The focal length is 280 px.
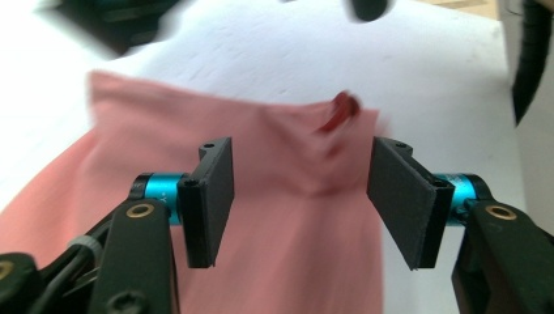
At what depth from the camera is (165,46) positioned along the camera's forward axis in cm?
24.1

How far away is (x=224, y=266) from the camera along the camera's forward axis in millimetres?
147

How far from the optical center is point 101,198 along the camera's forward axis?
6.51 inches

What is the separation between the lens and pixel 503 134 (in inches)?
8.03

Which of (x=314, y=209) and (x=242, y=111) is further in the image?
(x=242, y=111)

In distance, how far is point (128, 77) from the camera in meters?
0.22

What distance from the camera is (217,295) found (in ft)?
0.46

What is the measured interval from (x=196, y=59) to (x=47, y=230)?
15.7cm

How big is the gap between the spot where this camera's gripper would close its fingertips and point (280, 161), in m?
0.07

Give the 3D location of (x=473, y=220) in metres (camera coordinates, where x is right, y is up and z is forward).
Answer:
(0.048, -0.016, 0.069)

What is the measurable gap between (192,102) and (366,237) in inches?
5.88

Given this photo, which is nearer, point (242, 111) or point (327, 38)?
point (242, 111)

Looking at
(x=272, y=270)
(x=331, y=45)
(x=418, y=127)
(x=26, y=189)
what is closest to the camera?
(x=272, y=270)

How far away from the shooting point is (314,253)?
0.497 ft

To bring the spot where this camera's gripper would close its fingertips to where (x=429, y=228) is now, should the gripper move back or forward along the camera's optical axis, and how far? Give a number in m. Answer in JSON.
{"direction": "back", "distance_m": 0.036}

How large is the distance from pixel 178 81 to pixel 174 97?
0.02 metres

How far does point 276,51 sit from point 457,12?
196 mm

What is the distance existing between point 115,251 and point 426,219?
0.07m

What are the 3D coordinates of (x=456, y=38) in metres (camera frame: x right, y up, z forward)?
(0.167, 0.110, 0.262)

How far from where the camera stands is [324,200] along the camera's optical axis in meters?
0.17

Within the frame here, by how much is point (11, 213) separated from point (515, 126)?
1.098ft

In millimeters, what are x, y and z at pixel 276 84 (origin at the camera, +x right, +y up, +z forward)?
(-1, 57, 223)

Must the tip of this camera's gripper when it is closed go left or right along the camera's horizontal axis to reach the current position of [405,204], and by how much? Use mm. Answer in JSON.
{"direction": "right", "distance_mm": 29}

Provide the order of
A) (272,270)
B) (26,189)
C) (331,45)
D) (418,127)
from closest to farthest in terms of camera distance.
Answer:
(272,270), (26,189), (418,127), (331,45)

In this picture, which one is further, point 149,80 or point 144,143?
point 149,80

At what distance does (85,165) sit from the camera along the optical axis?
0.579ft

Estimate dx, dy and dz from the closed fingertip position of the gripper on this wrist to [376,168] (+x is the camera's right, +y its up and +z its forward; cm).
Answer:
(2.8, -0.2, -0.3)
